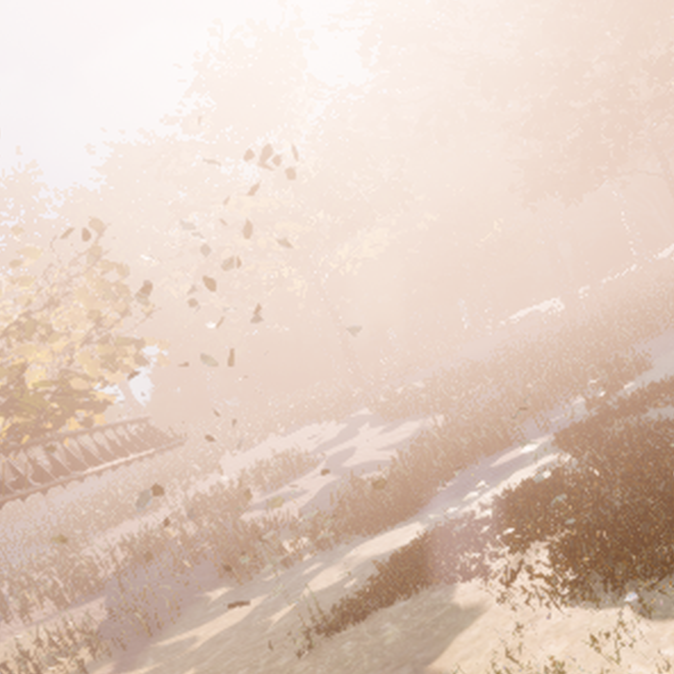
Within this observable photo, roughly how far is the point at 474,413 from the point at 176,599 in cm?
1701

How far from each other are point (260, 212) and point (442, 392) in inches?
762

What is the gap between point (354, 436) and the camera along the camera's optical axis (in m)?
42.0

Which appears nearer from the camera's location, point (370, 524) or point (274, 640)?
point (274, 640)

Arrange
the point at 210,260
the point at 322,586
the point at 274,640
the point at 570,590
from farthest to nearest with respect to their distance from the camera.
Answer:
the point at 210,260, the point at 322,586, the point at 274,640, the point at 570,590

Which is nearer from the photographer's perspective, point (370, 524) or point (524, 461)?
point (524, 461)

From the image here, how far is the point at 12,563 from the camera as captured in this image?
1763 inches

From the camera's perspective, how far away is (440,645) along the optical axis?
1205 centimetres

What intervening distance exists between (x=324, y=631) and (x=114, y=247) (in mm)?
74281

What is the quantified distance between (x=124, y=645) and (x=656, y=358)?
25.1 metres

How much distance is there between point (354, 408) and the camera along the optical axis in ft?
163

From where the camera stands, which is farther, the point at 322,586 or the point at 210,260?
the point at 210,260

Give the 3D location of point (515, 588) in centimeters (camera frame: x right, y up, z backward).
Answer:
(312, -439, -1203)

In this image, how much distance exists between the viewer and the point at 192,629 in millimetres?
23434

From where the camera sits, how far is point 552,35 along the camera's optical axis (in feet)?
155

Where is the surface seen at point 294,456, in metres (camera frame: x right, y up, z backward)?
(-2.20, -6.92, -41.09)

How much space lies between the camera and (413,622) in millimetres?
13627

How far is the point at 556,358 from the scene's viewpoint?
40311mm

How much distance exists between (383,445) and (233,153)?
2585cm

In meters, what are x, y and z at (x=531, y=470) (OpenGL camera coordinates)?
(6.03, -4.15, -21.57)

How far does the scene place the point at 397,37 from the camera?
161 feet

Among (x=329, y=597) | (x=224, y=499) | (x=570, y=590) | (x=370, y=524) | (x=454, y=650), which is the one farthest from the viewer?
(x=224, y=499)

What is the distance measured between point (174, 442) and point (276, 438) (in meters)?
16.9
